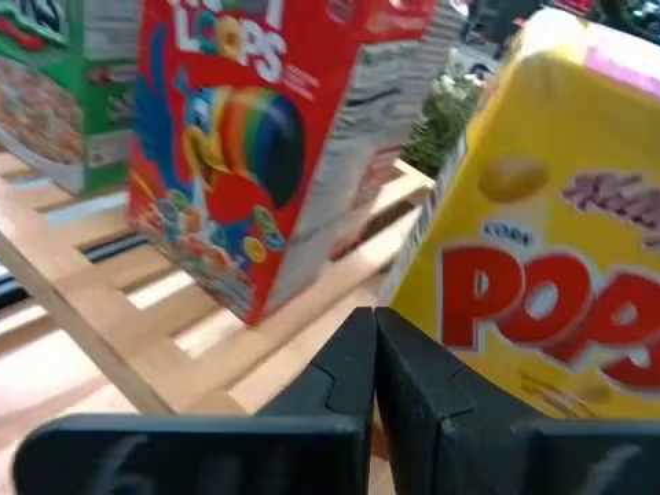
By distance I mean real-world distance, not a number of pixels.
From the spot at (136, 382) to the spot at (224, 314) it is 0.039 m.
Comparing how far the spot at (413, 186) and the spot at (147, 80) are from the camera, the farther is the spot at (413, 186).
From the camera's viewpoint, the closer of the spot at (267, 290) and the spot at (370, 382) is the spot at (370, 382).
When the spot at (136, 382) and the spot at (7, 439) are compared by distance to the camera, the closer is the spot at (136, 382).
The camera's distance to the spot at (224, 314) comes out to 0.167 m.
